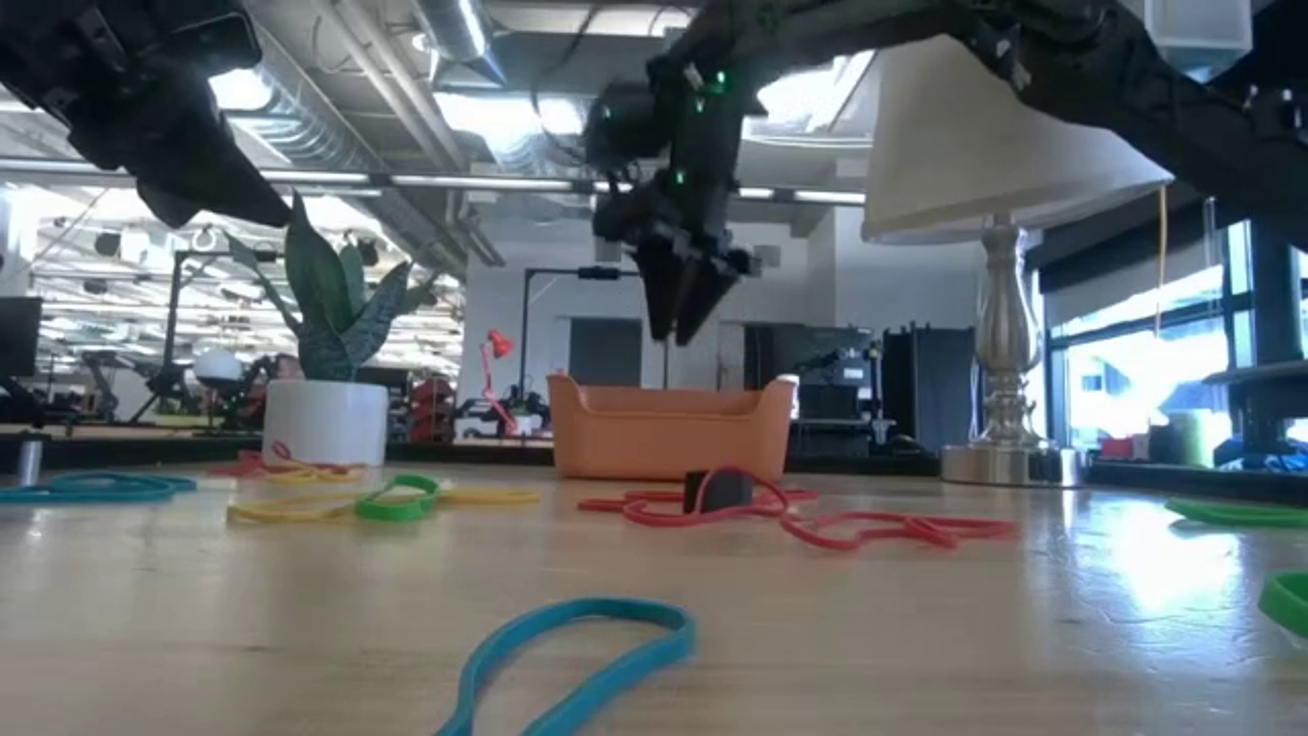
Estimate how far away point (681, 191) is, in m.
0.541
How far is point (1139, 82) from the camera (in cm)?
42.9
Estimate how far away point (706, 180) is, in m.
0.539
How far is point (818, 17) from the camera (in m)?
0.518
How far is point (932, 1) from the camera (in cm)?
48.6
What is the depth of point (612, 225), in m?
0.494
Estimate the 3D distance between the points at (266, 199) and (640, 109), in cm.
31.2
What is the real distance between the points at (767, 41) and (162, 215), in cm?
43.6
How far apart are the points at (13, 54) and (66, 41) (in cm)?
3.8
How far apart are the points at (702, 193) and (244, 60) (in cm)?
31.8
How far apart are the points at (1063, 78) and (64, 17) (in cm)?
53.9
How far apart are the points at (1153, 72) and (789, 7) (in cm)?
25.4
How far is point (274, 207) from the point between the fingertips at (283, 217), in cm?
0.7
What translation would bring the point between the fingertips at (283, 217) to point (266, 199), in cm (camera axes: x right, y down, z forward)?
-0.4, -0.8, -0.8
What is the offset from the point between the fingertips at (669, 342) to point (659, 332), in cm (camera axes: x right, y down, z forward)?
-0.9, -0.8, -2.1
